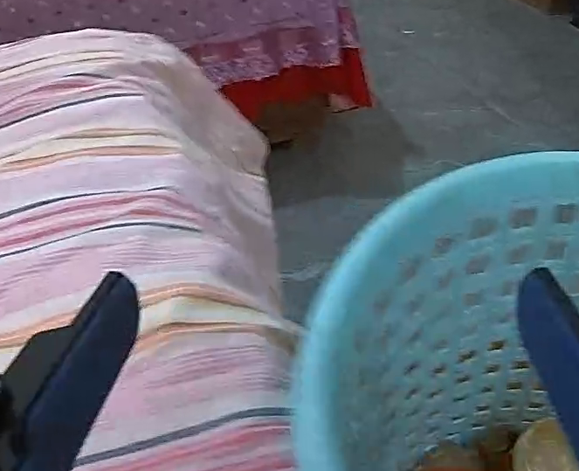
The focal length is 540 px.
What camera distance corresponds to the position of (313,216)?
98.4 centimetres

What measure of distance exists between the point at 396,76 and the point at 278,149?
1.474 feet

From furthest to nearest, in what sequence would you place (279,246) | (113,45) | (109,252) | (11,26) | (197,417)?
(279,246) → (11,26) → (113,45) → (109,252) → (197,417)

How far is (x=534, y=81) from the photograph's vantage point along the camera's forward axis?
4.307 ft

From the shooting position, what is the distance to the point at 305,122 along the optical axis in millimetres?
1067

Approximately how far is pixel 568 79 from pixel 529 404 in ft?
4.194

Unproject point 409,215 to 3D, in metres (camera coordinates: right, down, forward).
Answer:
(0.049, -0.008, 0.219)

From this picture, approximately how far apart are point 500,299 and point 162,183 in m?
0.190

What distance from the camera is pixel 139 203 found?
246 millimetres

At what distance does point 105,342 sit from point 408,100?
4.189ft

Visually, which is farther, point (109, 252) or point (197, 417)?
point (109, 252)

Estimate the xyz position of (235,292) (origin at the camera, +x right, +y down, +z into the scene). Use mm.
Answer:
(-23, 24, 226)

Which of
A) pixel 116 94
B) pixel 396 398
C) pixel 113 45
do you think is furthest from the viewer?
pixel 113 45

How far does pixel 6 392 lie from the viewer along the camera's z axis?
7.2cm

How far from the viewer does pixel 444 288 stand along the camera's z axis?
0.259 meters

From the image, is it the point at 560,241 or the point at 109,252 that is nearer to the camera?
the point at 109,252

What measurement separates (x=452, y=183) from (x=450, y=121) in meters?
1.040

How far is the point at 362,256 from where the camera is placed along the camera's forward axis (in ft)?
0.660

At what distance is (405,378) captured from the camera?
0.275m

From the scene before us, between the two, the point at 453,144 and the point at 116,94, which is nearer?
the point at 116,94

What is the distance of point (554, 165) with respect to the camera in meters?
0.237

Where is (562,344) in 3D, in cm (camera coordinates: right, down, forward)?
(4.9, 2.2, 8.9)

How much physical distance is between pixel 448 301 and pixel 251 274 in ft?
0.325
